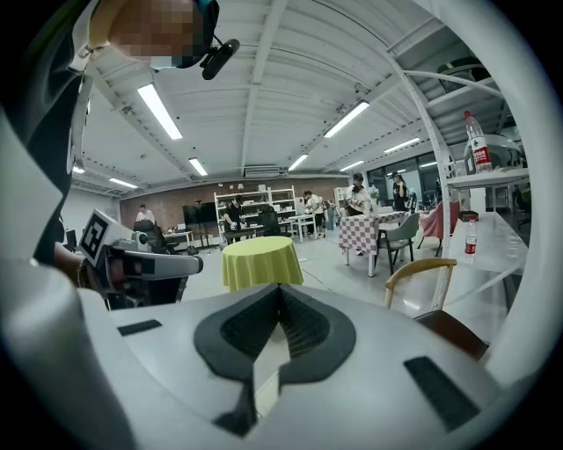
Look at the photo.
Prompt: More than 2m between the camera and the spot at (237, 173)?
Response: yes

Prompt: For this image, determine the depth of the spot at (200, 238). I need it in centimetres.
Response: Close to 456cm.

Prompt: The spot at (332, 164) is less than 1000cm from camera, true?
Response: yes

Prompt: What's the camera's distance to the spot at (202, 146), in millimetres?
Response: It's about 2691mm away.

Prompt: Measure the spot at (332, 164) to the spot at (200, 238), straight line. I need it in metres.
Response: It comes to 5.91m.

